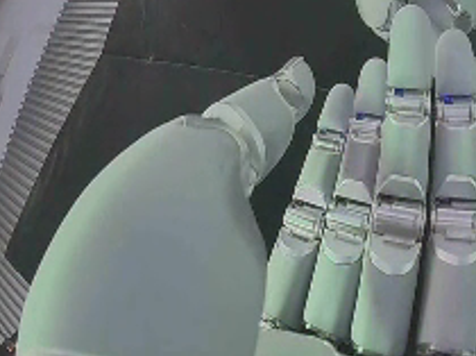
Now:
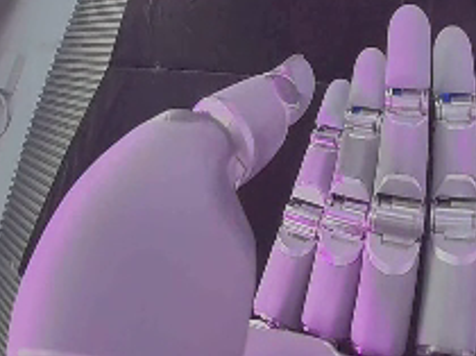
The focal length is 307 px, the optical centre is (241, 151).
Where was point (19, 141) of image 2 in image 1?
[8, 123]
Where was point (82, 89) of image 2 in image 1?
[74, 75]
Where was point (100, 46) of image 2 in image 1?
[94, 33]
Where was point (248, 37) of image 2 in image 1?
[242, 35]
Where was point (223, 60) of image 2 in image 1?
[216, 56]
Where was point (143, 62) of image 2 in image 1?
[137, 52]
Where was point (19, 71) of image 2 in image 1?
[11, 53]
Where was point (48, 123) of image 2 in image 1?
[39, 107]
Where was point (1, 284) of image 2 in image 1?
out of view
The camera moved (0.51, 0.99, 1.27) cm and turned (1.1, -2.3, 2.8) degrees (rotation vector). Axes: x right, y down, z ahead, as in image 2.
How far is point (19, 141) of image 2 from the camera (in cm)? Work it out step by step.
Match in image 1: (8, 123)
Lens distortion: too large to triangulate
Depth ≈ 126.2 cm
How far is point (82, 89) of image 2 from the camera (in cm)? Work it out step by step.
Match in image 1: (74, 75)
Lens distortion: too large to triangulate
Depth ≈ 115.8 cm
